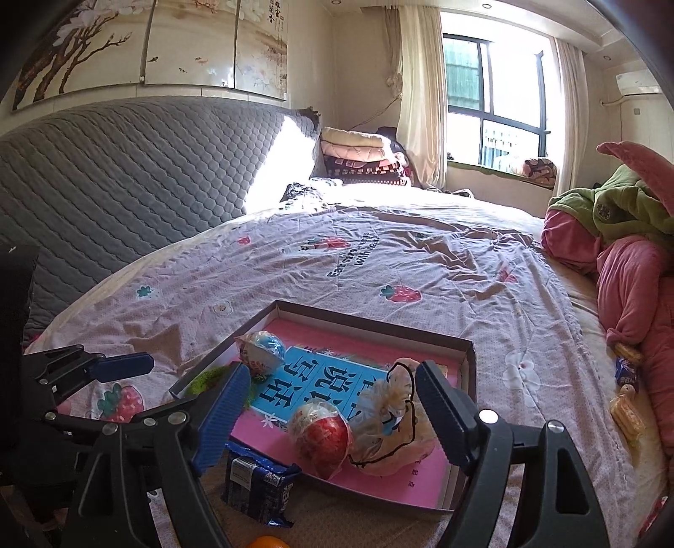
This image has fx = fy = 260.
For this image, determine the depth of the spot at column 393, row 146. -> ~180.2 centimeters.
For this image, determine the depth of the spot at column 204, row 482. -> ~17.2 centimeters.
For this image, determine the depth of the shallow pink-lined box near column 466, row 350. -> ~30.1 centimeters.
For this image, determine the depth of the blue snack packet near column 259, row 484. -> ~15.0 centimeters.
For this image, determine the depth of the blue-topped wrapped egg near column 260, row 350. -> ~27.2 centimeters.
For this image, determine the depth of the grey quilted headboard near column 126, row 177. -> ~53.2 centimeters.
